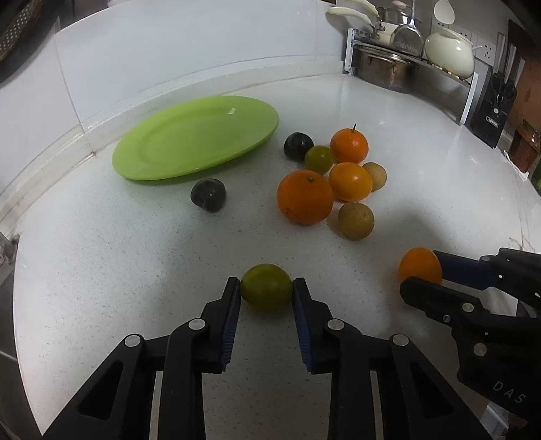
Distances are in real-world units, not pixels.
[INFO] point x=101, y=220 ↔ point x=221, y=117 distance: 0.203 meters
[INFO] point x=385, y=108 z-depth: 0.349 meters
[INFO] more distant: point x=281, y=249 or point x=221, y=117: point x=221, y=117
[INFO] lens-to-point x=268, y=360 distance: 0.097 meters
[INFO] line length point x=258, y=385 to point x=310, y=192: 0.121 meters
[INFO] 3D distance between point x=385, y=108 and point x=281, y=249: 0.388 meters
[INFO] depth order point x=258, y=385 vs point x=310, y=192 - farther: point x=310, y=192
